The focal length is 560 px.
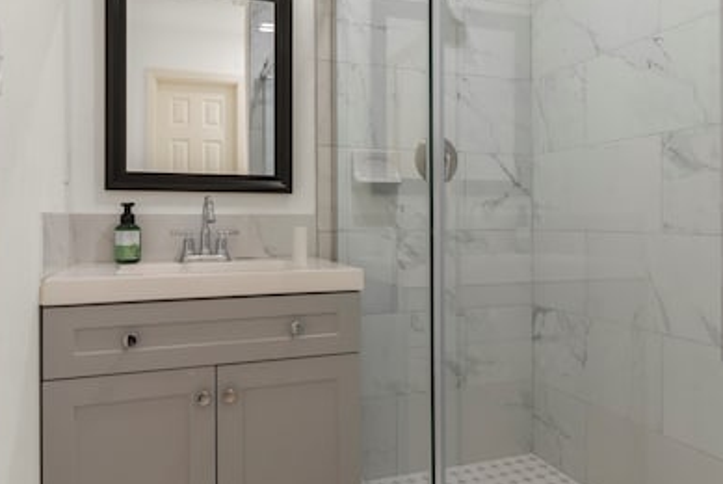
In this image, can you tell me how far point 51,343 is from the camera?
1.26 m

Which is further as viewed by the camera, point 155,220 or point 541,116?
point 155,220

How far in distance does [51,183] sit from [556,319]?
137 centimetres

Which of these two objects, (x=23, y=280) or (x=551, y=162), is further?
(x=551, y=162)

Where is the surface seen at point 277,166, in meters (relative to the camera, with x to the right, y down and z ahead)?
(-0.29, -0.27, 1.93)

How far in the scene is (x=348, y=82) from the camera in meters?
1.93

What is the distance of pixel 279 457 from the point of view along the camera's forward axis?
58.2 inches

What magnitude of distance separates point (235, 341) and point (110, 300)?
32 centimetres

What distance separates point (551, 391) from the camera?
57.6 inches

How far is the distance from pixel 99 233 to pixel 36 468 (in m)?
0.76

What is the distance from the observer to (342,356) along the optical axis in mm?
1545

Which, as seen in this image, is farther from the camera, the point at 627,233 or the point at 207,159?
the point at 207,159

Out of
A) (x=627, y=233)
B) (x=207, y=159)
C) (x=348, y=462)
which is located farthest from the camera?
(x=207, y=159)

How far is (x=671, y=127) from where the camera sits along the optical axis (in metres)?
1.21

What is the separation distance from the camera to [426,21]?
4.91 ft

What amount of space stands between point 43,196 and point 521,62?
1251 millimetres

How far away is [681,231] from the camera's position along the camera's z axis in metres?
1.21

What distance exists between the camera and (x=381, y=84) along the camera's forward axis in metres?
1.74

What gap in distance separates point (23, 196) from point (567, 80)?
1.25m

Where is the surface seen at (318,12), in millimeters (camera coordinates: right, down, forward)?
(-157, -835, 1981)

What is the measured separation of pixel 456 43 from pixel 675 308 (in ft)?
2.63

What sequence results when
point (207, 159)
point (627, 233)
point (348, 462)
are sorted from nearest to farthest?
point (627, 233), point (348, 462), point (207, 159)

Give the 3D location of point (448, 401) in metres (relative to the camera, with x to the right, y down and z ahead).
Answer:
(0.22, 0.41, 1.49)
